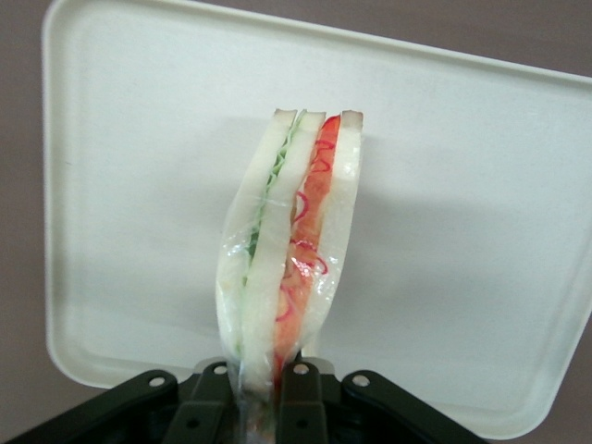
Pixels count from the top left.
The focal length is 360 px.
Prompt: What distance is the tray seen at <481, 185> from the camera at? Answer in inches. A rough figure will do. Answer in JSON.
Response: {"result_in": 9}

Prompt: Estimate the camera's range to the spot at <180, 326>. Answer in inches. A rough figure will do. Answer in JSON.
Response: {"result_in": 10}

Prompt: How far do you reckon the tray seen at <481, 185> is from the spot at <212, 44>? Answer in inches. A rough figure will do. Answer in JSON.
Response: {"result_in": 8}

Prompt: How much farther off is the spot at <553, 327> than the spot at <51, 21>? Answer in inches. A rough figure will do. Answer in JSON.
Response: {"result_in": 2}

Prompt: What is the distance between the camera and the spot at <319, 245>? Answer in inches. A rough figure will do. Answer in JSON.
Response: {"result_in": 6}

Prompt: What's the distance from my viewpoint to the spot at <494, 349>? Answer in inches. A rough figure will do. Answer in JSON.
Response: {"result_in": 11}

Prompt: Report the depth value at the spot at <169, 247>. Answer in inches. A rough figure will do. Answer in JSON.
Response: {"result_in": 10}

Prompt: From this vantage point, how far off is the spot at <212, 44>? Answer in inches. A rough figure will do. Answer in JSON.
Response: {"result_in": 9}

